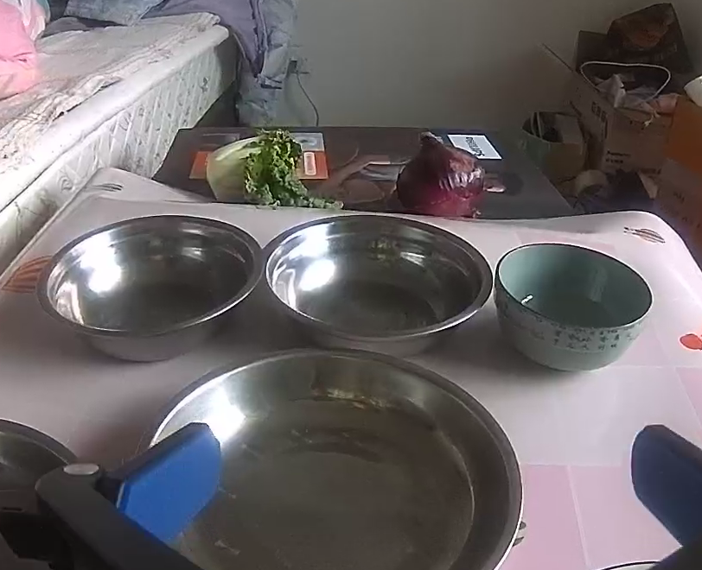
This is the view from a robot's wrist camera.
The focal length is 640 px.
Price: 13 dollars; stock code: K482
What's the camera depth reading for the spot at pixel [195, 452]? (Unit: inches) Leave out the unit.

4.5

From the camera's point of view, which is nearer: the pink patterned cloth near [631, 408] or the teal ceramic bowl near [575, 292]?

pink patterned cloth

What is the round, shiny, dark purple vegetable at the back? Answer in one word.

Onion

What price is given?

The price given is 13 dollars.

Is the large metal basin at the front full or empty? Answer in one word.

Empty

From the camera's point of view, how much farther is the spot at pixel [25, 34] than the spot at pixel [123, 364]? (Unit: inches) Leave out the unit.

19.6

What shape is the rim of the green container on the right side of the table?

Its rim is round.

